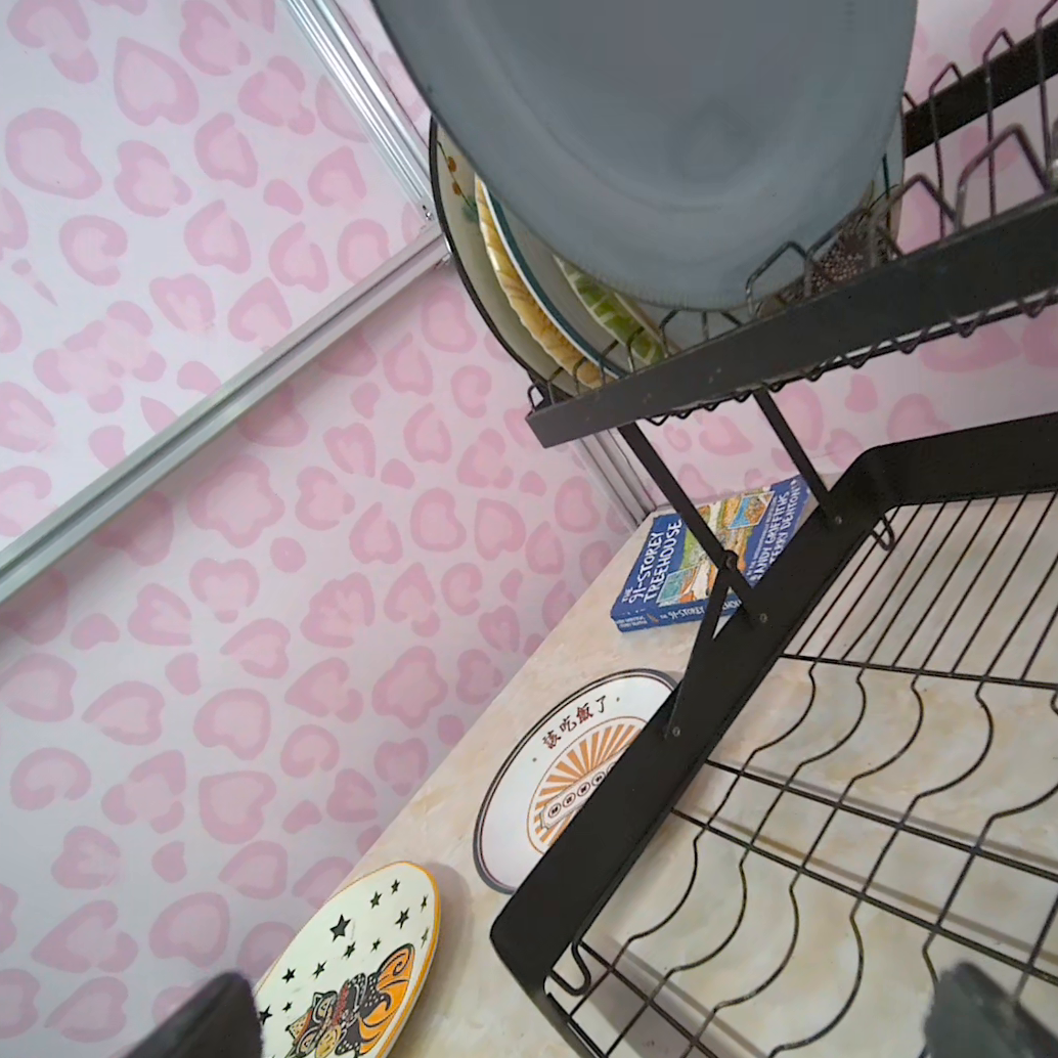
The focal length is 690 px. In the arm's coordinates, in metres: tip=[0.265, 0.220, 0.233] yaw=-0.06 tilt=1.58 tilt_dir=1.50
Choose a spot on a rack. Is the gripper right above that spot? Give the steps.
Rack: pixel (1025, 744)
Where the gripper would land: below the image
Gap right in the image ≈ 0.112 m
Gap up in the image ≈ 0.210 m
Image right, in the arm's axes = (cos(yaw), sin(yaw)) = (cos(-0.06), sin(-0.06)) = (0.998, -0.060)
Image up, in the arm's axes = (-sin(yaw), cos(yaw)) = (0.060, 0.998)
Move = gap right × image right + gap up × image up = 0.112 × (0.998, -0.060) + 0.210 × (0.060, 0.998) = (0.124, 0.203) m
New position = tip + move = (0.265, 0.220) + (0.124, 0.203) = (0.389, 0.423) m
Length of the move = √(0.124² + 0.203²) = 0.238 m
Lined up (within 0.02 m)? 0.238 ≥ 0.02, so no
